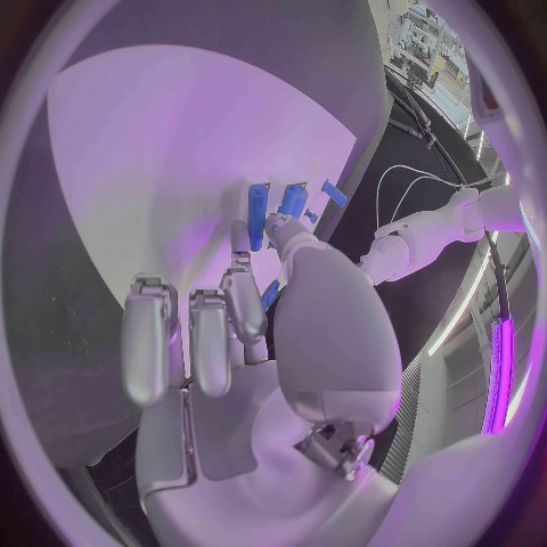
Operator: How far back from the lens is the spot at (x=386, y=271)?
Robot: 316mm.
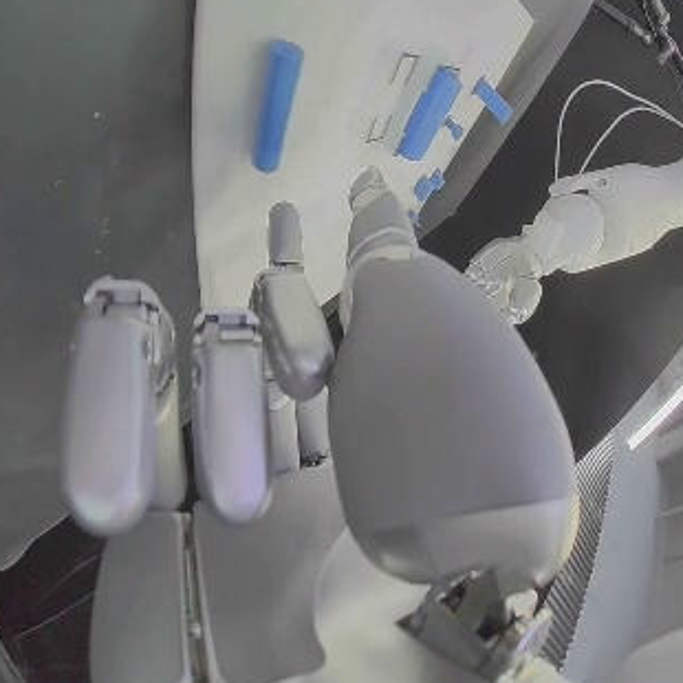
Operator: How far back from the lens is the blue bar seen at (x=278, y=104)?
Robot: 104mm.
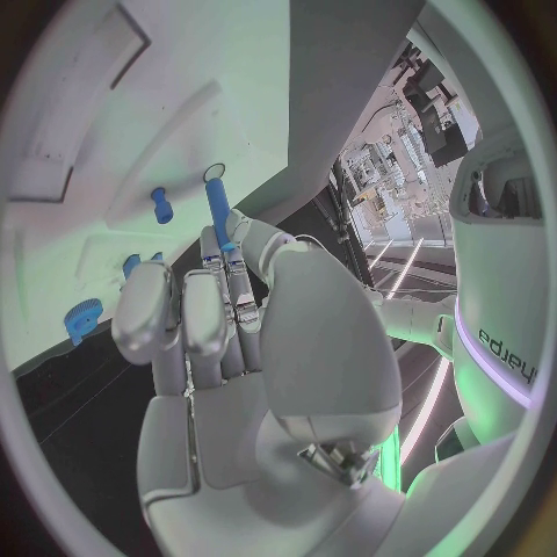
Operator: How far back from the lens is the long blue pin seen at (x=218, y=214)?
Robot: 123mm.
